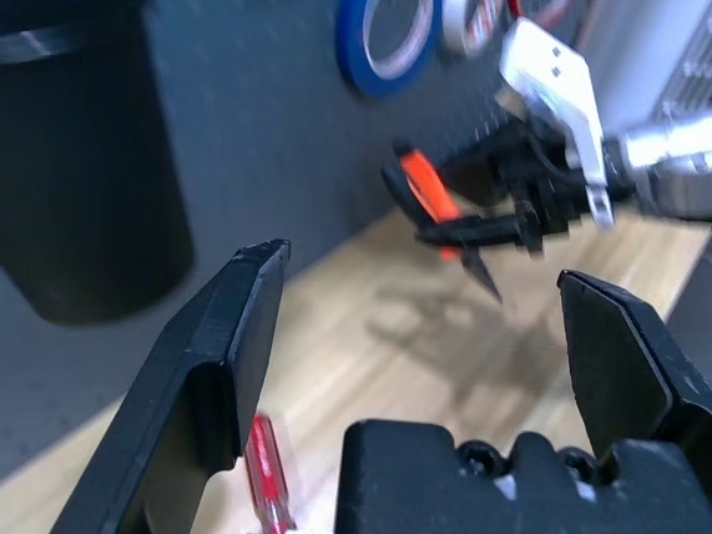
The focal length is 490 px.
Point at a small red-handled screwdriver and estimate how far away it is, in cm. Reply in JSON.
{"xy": [262, 457], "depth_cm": 35.9}
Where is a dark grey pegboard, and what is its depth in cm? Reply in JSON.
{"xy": [278, 149], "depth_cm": 34.6}
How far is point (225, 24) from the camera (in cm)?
27.3
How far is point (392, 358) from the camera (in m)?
0.423
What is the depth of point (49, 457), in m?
0.304
